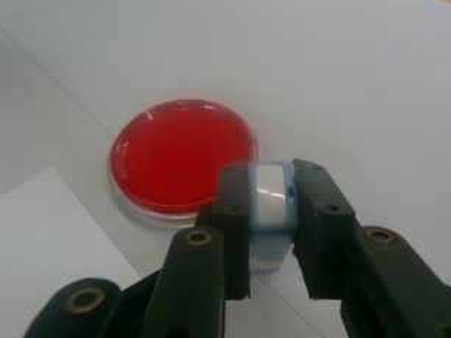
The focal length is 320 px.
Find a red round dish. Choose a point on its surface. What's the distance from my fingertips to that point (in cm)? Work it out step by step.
Where the fingertips would meet: at (266, 187), depth ≈ 11.2 cm
Red round dish: at (188, 136), depth ≈ 17.8 cm
Ahead = object depth - fingertip depth = 17.8 - 11.2 = 6.6 cm
Right of the fingertips ≈ -3.8 cm
Down from the fingertips ≈ -2.5 cm
Total distance = sqrt(ahead^2 + right^2 + down^2) = sqrt(6.6^2 + (-3.8)^2 + (-2.5)^2) = 8.0 cm
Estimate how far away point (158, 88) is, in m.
0.222
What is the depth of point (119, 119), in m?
0.205
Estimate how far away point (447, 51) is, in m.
0.242
